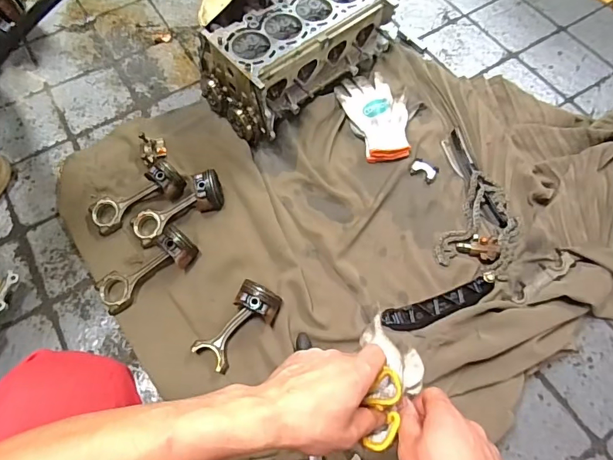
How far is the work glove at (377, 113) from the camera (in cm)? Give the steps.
Endpoints: (359, 76), (399, 160)
True span ≈ 18.9 cm
Span in the image = √((399 − 359)² + (160 − 76)²) = 93 px
Focal length ≈ 430 px
Distance = focal length × true span / span in the image = 430 × 18.9 / 93 = 87.4 cm
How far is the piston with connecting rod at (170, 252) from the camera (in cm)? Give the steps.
Endpoints: (105, 306), (188, 238)
True span ≈ 18.6 cm
Span in the image = √((188 − 105)² + (306 − 238)²) = 107 px
Distance = focal length × true span / span in the image = 430 × 18.6 / 107 = 74.7 cm
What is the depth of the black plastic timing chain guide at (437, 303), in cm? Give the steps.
Endpoints: (382, 325), (495, 284)
True span ≈ 20.1 cm
Span in the image = √((495 − 382)² + (325 − 284)²) = 120 px
Distance = focal length × true span / span in the image = 430 × 20.1 / 120 = 72.0 cm
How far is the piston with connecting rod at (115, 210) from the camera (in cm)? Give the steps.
Endpoints: (95, 227), (178, 172)
True span ≈ 18.6 cm
Span in the image = √((178 − 95)² + (227 − 172)²) = 100 px
Distance = focal length × true span / span in the image = 430 × 18.6 / 100 = 80.0 cm
